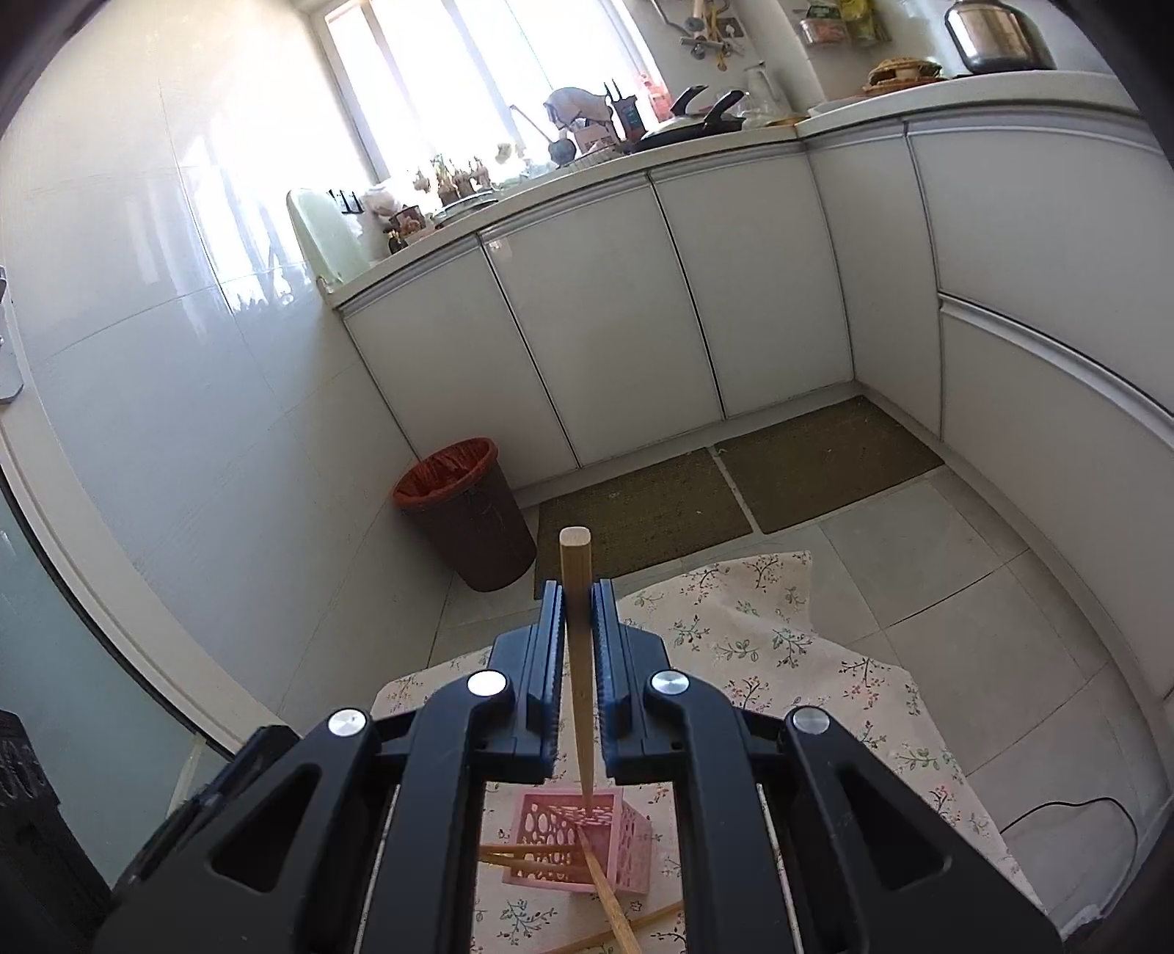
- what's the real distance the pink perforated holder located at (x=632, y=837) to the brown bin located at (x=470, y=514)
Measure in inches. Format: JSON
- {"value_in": 29.7}
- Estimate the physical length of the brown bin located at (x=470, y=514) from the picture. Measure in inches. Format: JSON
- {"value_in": 14.4}
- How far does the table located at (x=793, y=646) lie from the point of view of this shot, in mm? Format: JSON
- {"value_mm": 373}
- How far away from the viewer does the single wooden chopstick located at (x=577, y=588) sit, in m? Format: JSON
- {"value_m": 0.111}
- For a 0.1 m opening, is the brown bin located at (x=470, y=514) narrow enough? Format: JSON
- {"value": false}
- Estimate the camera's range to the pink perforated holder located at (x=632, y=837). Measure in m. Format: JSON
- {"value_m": 0.238}
